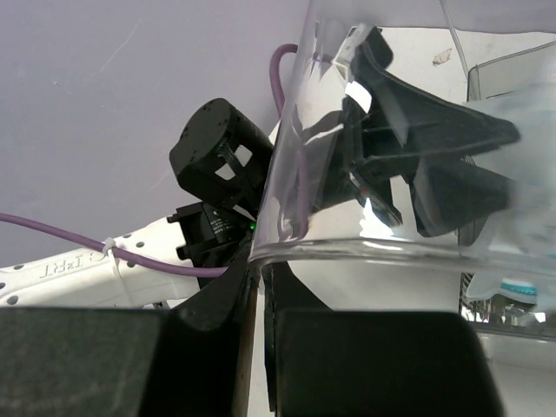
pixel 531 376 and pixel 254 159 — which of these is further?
pixel 531 376

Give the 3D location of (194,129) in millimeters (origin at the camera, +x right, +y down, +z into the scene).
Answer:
(-64, -63, 257)

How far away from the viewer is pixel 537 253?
231 mm

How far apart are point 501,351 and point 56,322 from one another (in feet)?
1.31

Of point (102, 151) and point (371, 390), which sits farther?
point (102, 151)

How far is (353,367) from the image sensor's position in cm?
3.1

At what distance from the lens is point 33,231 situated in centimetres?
59.0

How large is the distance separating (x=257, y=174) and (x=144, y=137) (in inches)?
17.67

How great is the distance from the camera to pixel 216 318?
0.230 feet

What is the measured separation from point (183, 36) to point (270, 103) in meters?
0.23

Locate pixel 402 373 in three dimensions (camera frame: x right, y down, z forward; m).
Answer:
(0.011, 0.014, 0.030)

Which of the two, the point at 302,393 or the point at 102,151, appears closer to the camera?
the point at 302,393

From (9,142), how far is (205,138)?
0.46m

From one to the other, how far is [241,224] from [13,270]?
0.622 feet

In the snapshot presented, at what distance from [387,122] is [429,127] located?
0.02 meters

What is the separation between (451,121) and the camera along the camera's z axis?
0.644ft

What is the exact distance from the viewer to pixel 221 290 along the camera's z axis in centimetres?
9.2

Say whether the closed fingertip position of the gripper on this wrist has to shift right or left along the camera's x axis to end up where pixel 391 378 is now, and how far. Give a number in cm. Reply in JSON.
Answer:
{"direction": "right", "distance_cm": 1.6}

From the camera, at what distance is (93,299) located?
0.28m

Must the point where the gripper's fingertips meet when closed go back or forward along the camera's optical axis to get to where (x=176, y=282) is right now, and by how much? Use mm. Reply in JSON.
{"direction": "forward", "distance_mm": 149}

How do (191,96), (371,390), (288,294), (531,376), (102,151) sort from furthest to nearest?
(191,96) > (102,151) > (531,376) > (288,294) > (371,390)

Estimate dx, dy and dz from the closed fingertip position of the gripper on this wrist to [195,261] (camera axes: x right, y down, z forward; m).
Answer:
(-0.063, 0.023, 0.138)

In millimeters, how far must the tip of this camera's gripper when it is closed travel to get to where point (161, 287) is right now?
184

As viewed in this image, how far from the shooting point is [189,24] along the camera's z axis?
0.59 m

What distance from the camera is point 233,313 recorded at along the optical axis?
0.08 meters

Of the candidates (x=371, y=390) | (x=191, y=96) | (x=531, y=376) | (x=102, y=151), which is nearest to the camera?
(x=371, y=390)

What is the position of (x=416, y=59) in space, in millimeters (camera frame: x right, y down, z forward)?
(229, -256, 559)
